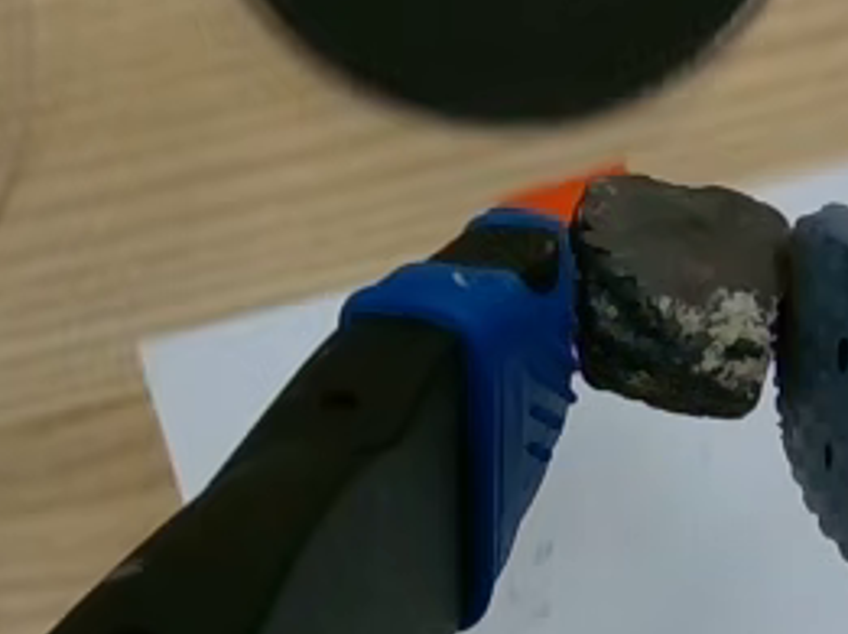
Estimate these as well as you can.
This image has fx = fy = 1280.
Question: Locate a small dark mineral and estimate the distance from the camera (inches).
Answer: (680,297), 5.4 inches

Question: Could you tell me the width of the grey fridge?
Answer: grey fridge not found

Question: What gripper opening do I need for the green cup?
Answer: not in the image

